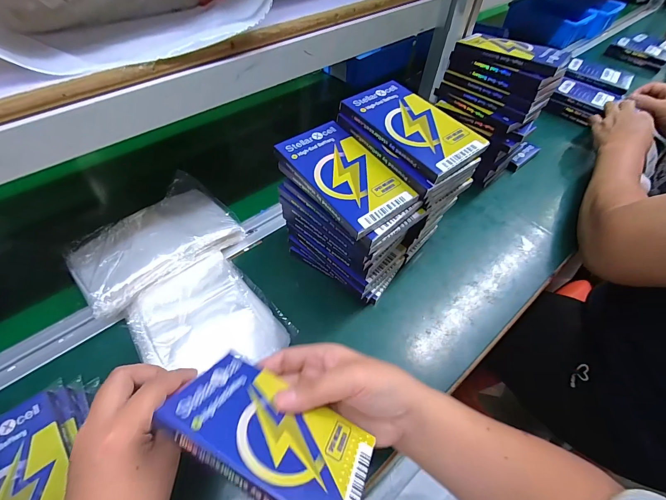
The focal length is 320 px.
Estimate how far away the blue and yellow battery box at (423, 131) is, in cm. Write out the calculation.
Endpoints: (363, 91), (462, 167)
Actual span ≈ 12.6 cm
Span in pixels = √((462 − 363)² + (167 − 91)²) = 125 px
Distance from the camera = focal length × actual span / span in pixels = 320 × 12.6 / 125 = 32.3 cm
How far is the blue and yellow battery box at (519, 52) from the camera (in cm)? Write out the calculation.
Endpoints: (457, 41), (566, 67)
Actual span ≈ 15.2 cm
Span in pixels = √((566 − 457)² + (67 − 41)²) = 112 px
Distance from the camera = focal length × actual span / span in pixels = 320 × 15.2 / 112 = 43.4 cm
